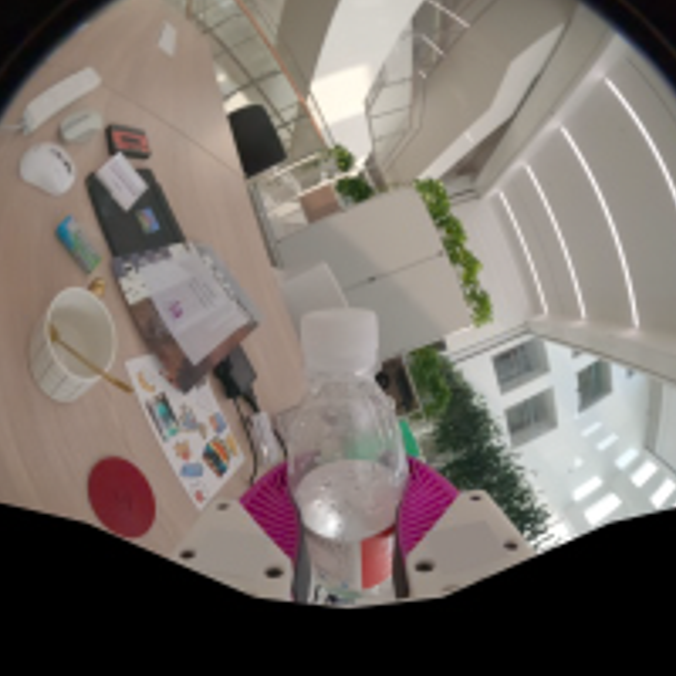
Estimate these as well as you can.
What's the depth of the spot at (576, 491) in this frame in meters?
3.35 m
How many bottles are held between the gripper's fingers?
There is one bottle between the gripper's fingers.
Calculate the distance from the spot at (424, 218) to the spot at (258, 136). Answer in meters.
1.87 m
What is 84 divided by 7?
It is 12
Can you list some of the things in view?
Plastic bottle, cup, sticker sheet, red disc, computer mouse, table, green plants
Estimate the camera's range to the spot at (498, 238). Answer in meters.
6.45 m
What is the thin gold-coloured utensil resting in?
The gold-coloured utensil is resting in a white cup.
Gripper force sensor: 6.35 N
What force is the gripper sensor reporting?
6.35 N
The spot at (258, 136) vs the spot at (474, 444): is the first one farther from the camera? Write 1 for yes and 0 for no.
0
